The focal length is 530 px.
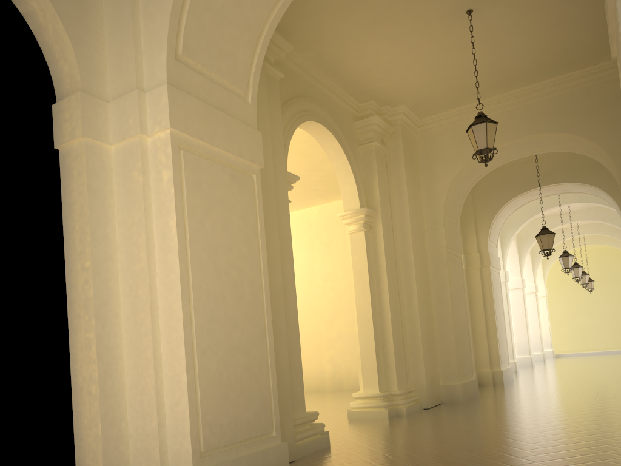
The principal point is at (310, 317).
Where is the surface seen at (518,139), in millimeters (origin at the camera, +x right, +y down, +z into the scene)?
(4511, -3864, 11502)

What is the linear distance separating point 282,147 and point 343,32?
241 centimetres

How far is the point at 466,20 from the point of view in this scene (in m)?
8.69

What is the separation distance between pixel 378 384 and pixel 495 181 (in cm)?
866

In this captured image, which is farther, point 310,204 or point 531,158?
point 310,204

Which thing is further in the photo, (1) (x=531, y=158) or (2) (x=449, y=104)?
(1) (x=531, y=158)

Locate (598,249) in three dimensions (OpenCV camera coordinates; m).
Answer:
(18.52, -4.37, 34.11)

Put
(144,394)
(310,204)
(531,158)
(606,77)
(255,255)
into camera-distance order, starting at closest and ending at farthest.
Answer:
(144,394) < (255,255) < (606,77) < (531,158) < (310,204)

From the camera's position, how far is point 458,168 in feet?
39.7

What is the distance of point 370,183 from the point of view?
11280 mm

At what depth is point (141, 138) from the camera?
504cm

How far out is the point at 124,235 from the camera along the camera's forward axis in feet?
16.8

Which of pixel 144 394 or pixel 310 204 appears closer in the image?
pixel 144 394

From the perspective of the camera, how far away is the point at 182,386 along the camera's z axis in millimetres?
4823

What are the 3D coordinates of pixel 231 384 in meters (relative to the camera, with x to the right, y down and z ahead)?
(-0.79, 0.67, 5.32)

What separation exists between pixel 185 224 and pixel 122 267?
29.7 inches

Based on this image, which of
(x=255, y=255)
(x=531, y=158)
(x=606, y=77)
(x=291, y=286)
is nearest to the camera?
(x=255, y=255)

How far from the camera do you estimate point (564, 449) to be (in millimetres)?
6304

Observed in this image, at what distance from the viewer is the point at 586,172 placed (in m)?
14.8

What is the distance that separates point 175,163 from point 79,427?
2.62 m

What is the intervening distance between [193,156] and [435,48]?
6286 mm

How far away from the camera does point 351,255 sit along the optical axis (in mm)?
11094

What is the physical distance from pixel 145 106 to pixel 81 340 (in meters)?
2.29
